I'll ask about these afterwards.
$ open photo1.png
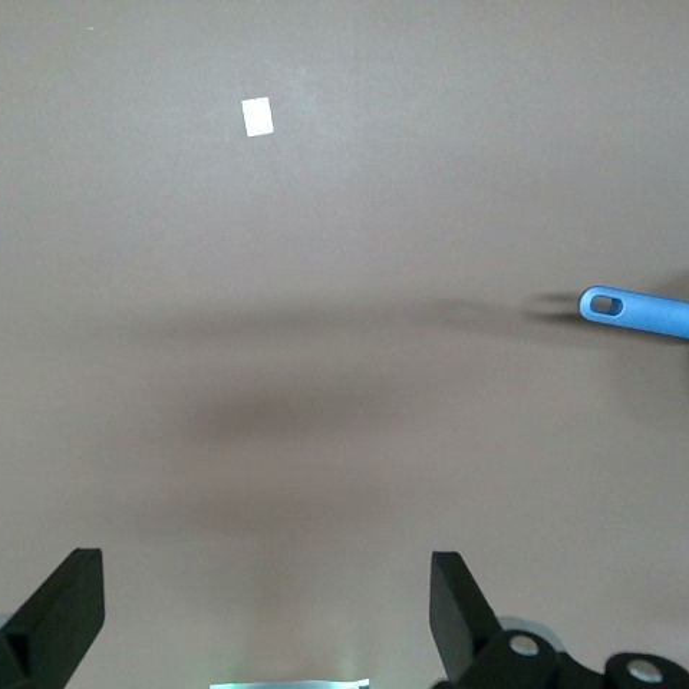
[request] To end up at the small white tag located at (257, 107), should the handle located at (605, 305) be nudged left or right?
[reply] Left
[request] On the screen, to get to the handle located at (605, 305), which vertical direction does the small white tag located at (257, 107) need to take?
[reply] Down
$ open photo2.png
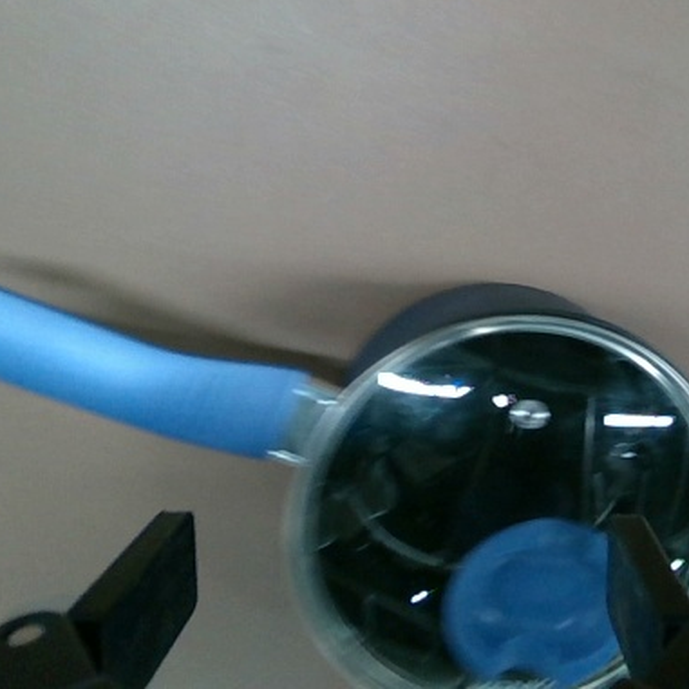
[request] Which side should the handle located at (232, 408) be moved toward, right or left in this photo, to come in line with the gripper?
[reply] Right
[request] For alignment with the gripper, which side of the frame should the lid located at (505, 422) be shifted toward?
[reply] Left
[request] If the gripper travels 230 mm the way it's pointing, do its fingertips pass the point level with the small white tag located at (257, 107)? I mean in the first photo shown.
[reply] No
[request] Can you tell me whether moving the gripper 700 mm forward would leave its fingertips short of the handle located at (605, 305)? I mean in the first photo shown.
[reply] No
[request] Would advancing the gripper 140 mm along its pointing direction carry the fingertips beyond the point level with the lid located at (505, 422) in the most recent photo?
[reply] Yes
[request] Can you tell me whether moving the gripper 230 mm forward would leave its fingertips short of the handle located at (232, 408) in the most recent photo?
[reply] No
